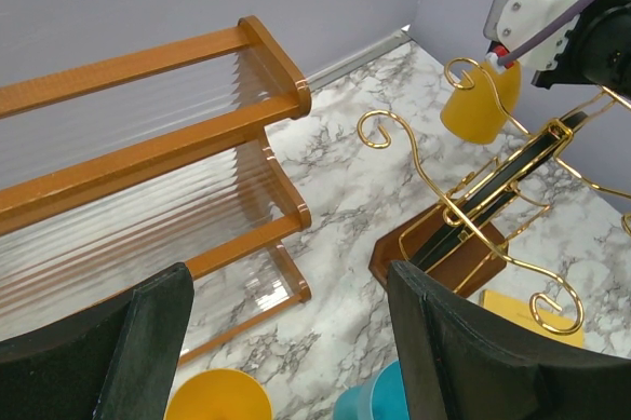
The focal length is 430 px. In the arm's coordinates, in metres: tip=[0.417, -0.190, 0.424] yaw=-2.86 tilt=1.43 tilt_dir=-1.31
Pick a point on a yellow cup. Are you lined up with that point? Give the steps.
Yellow cup: at (217, 418)
Where the gripper would land if lowered straight down: (257, 392)
Error right in the image ≈ -0.034 m
Error up in the image ≈ -0.012 m
Image right, in the arm's axes = (cos(yaw), sin(yaw)) = (cos(-2.86), sin(-2.86)) = (-0.961, -0.278)
Image up, in the arm's axes = (-sin(yaw), cos(yaw)) = (0.278, -0.961)
Move = error right * image right + error up * image up = -0.034 * (-0.961, -0.278) + (-0.012) * (0.278, -0.961) = (0.029, 0.021) m
Target = tip + move = (0.417, -0.190) + (0.029, 0.021) = (0.446, -0.169) m
Length of the move = sqrt(0.029^2 + 0.021^2) = 0.036 m
Lined up (within 0.02 m)? 0.036 >= 0.02, so no
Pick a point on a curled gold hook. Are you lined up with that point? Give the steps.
Curled gold hook: at (498, 251)
Where the gripper would land if lowered straight down: (257, 392)
Error right in the image ≈ 0.191 m
Error up in the image ≈ 0.099 m
Image right, in the arm's axes = (cos(yaw), sin(yaw)) = (cos(-2.86), sin(-2.86)) = (-0.961, -0.278)
Image up, in the arm's axes = (-sin(yaw), cos(yaw)) = (0.278, -0.961)
Move = error right * image right + error up * image up = 0.191 * (-0.961, -0.278) + 0.099 * (0.278, -0.961) = (-0.156, -0.148) m
Target = tip + move = (0.417, -0.190) + (-0.156, -0.148) = (0.261, -0.338) m
Length of the move = sqrt((-0.156)^2 + (-0.148)^2) = 0.215 m
Lined up (within 0.02 m)? 0.215 >= 0.02, so no
